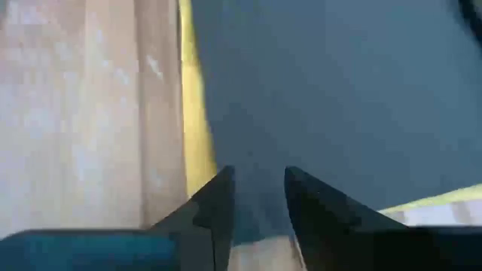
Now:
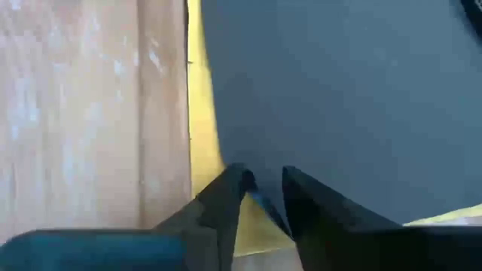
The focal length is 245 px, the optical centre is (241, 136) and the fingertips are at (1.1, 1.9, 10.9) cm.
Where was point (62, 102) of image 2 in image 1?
[72, 110]
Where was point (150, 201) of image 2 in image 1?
[152, 201]
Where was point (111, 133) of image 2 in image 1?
[115, 138]
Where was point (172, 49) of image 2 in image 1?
[168, 55]
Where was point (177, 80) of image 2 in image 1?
[173, 86]
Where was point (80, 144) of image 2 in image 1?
[89, 149]
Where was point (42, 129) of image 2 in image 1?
[55, 134]
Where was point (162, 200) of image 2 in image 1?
[163, 200]
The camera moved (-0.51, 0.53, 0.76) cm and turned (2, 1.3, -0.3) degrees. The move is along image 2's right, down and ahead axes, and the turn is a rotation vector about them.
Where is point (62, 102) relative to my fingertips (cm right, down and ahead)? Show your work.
In image 1: (72, 110)
Lens distortion: small
Without the rotation = (72, 110) rotated by (-2, -1.3, 0.3) degrees = (64, 117)
Disparity in y = 117 − 102 = 15 px
Pixels from centre = 117 − 136 = -19 px
Depth = (focal length × move down − pixels from centre × move ahead) / disparity = (245 × 0.53 − (-19) × 0.76) / 15 = (129.85 − (-14.44)) / 15 = 144.29 / 15 = 9.6 cm
Right of the camera = (x − centre x) × depth / focal length = (62 − 241) × 9.6 / 245 = -7.0 cm
Down from the camera = (y − centre y) × depth / focal length = (102 − 136) × 9.6 / 245 = -1.3 cm
From the fingertips = (right, down, depth) − fingertips = (-7.0, -1.3, 9.6) − (1.1, 1.9, 10.9) = (-8.1, -3.2, -1.3) cm
Between the fingers? no
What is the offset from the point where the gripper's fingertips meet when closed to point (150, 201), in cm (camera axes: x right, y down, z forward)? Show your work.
In image 1: (152, 201)
Lens distortion: small
Without the rotation = (152, 201) rotated by (-2, -1.3, 0.3) degrees = (144, 210)
Disparity in y = 210 − 201 = 9 px, too small to triangulate
Depth by eye ≈ 9.4 cm
Right of the camera = (x − centre x) × depth / focal length = (150 − 241) × 9.4 / 245 = -3.5 cm
Down from the camera = (y − centre y) × depth / focal length = (201 − 136) × 9.4 / 245 = 2.5 cm
From the fingertips = (right, down, depth) − fingertips = (-3.5, 2.5, 9.4) − (1.1, 1.9, 10.9) = (-4.6, 0.6, -1.5) cm
Between the fingers? maybe
